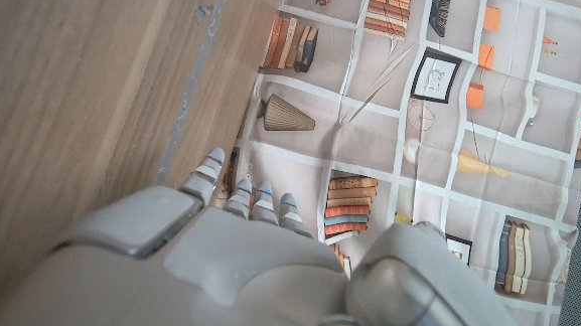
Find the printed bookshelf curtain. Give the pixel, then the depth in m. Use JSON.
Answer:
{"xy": [437, 92], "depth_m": 0.556}

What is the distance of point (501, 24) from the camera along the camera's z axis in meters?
0.572

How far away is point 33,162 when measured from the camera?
10.7 centimetres

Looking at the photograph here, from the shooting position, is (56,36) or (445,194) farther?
(445,194)

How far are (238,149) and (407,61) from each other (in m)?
0.445

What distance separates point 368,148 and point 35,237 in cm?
51.2

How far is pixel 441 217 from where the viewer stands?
51.5cm

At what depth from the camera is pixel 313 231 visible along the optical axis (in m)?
0.493

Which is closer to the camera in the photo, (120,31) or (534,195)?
(120,31)

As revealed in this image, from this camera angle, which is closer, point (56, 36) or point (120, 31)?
point (56, 36)

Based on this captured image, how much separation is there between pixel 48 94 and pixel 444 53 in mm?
691

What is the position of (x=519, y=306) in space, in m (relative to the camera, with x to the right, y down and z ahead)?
(0.550, 0.320, 0.532)

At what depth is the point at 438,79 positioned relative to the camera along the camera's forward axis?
1.819 feet

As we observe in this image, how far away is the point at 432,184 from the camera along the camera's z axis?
51.4 cm

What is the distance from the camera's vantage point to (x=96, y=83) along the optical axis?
0.421 feet

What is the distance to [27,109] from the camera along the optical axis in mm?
99

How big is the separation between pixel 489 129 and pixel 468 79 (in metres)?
0.122

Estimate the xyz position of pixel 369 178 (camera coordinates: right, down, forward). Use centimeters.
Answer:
(17.7, 3.3, 50.4)
